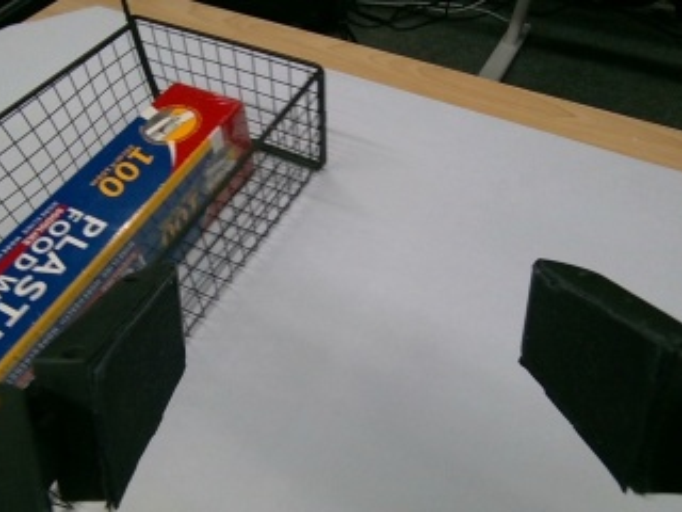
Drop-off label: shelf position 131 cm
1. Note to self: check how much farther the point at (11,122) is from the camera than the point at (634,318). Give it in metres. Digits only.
0.278
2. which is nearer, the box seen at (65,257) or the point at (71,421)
point at (71,421)
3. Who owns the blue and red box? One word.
Unknown
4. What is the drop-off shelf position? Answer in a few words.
131 cm
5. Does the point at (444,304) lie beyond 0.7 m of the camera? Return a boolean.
False
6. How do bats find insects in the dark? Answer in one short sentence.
Many bats use echolocation, listening for echoes of their own calls.
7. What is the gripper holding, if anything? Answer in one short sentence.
The gripper is open and isn't holding anything.
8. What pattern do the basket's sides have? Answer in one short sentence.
The sides have a grid pattern of thin, dark wires.
